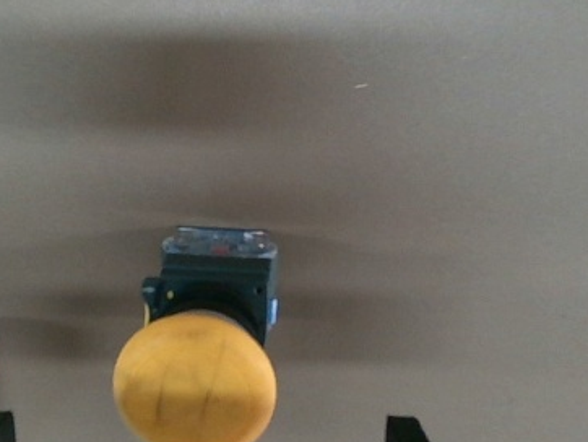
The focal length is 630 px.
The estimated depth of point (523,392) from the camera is 24.5 cm.
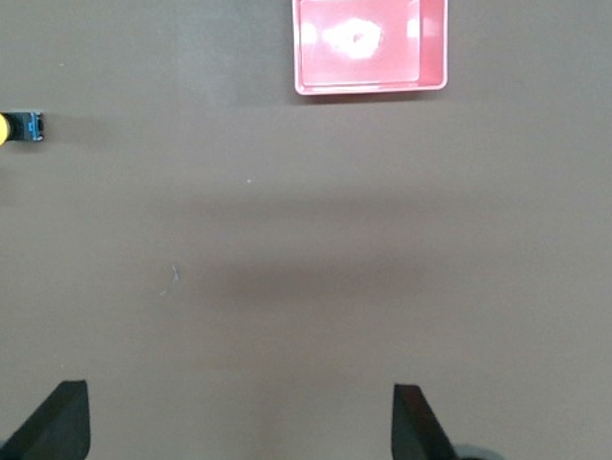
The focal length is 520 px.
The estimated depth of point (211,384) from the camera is 63.4 cm.
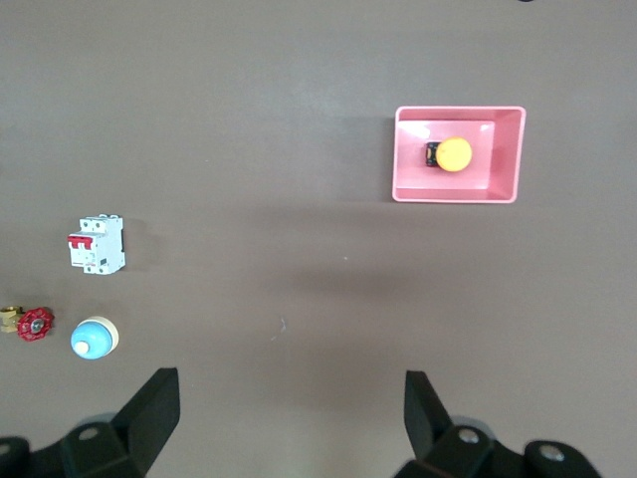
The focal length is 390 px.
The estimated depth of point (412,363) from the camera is 58.0 cm.
